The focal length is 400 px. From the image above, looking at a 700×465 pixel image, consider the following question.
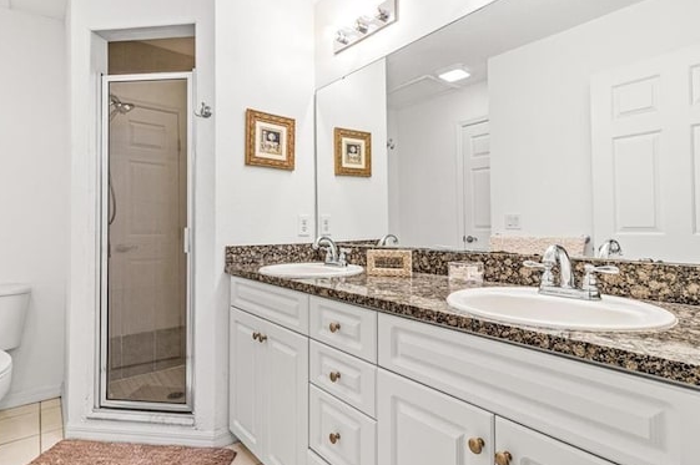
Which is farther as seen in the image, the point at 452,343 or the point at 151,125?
the point at 151,125

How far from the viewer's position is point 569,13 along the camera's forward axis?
132cm

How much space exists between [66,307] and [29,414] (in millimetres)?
642

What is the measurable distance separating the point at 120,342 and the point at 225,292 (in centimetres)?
64

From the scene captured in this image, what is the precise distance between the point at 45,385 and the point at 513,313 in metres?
2.69

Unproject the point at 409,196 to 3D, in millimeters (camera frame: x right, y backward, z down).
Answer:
(266, -1819, -161)

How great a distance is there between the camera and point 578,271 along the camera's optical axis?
48.7 inches

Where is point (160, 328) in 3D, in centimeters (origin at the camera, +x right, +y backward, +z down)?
(-99, -204, 50)

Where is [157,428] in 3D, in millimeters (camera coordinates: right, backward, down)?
(-938, -1891, 956)

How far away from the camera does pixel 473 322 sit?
0.86m

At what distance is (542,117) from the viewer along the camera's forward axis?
53.8 inches

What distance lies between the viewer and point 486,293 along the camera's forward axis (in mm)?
1208

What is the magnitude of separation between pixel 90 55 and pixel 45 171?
2.79 ft

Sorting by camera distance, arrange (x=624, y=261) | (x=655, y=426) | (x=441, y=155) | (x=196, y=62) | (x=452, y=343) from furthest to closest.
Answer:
(x=196, y=62) → (x=441, y=155) → (x=624, y=261) → (x=452, y=343) → (x=655, y=426)

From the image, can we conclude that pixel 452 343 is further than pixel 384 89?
No

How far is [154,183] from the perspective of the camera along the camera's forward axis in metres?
2.07

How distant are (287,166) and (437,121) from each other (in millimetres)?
848

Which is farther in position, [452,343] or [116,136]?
[116,136]

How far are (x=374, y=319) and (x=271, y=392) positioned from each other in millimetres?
688

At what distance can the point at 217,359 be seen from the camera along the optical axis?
1.90m

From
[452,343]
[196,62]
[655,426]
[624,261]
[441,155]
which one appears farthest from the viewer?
[196,62]

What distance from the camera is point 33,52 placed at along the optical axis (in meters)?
2.35

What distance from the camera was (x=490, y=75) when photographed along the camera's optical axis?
4.98ft
